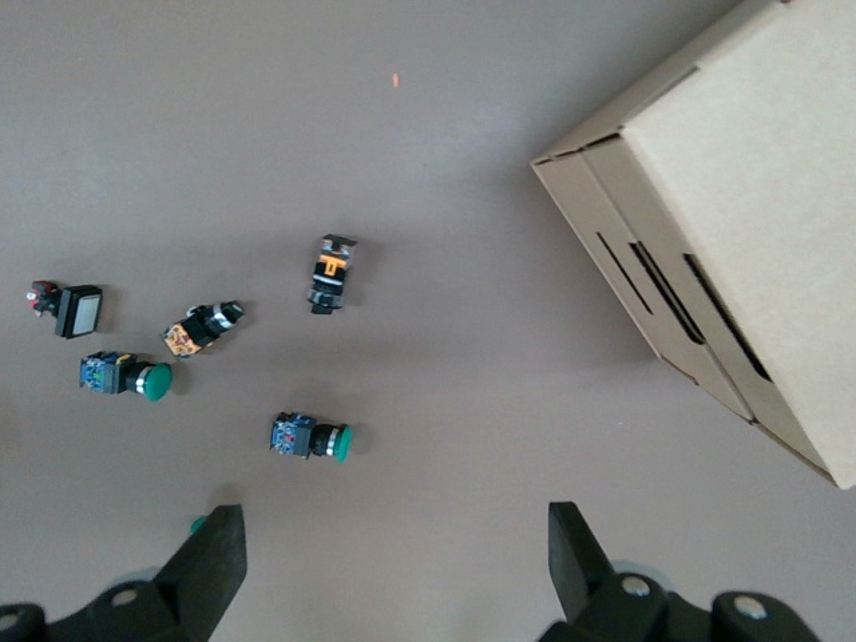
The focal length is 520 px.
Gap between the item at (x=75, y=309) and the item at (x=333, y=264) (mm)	210 mm
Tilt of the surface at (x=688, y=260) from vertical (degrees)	1 degree
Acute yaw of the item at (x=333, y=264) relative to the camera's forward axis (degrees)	13 degrees
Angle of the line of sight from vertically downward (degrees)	13 degrees
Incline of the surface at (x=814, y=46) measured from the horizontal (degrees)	1 degree
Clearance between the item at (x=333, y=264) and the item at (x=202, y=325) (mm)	72 mm
